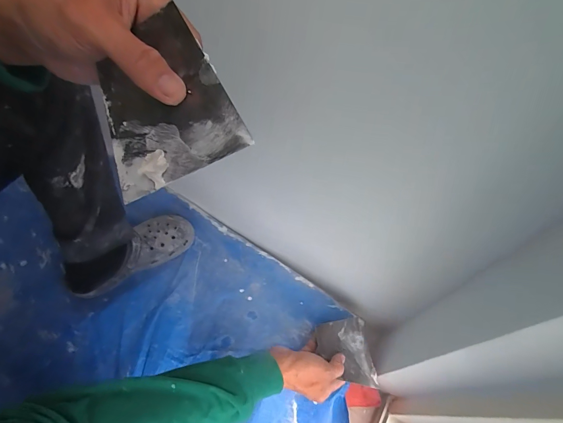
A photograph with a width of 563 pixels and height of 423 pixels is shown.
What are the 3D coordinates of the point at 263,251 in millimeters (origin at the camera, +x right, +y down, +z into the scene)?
(-39, 83, 665)

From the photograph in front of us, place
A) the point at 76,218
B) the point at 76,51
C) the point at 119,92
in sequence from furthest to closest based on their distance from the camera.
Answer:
1. the point at 76,218
2. the point at 119,92
3. the point at 76,51

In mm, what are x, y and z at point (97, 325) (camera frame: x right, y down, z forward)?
(-343, 213, 591)

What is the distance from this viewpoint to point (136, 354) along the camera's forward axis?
57.2 cm

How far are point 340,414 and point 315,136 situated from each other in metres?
0.457

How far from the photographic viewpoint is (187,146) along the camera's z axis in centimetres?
19.9

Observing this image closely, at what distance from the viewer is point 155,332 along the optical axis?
0.597 m

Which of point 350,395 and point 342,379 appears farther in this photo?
point 350,395

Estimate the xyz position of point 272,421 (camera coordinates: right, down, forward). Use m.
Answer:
(-0.014, 0.326, 0.492)

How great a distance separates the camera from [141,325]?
601 mm

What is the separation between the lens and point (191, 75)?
0.628 ft

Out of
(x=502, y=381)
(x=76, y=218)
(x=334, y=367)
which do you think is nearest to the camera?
(x=502, y=381)

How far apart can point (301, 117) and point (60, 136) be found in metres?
0.308

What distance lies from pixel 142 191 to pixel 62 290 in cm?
56.6

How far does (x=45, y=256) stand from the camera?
2.238ft

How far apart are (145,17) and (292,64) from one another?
0.215 metres

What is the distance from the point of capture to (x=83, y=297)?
2.054 ft

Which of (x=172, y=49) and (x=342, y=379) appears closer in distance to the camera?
(x=172, y=49)

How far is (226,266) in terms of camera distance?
671 millimetres

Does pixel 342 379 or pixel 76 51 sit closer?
pixel 76 51

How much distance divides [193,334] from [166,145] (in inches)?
19.34

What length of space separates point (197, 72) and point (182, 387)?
1.079ft

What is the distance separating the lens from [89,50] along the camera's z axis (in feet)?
0.593
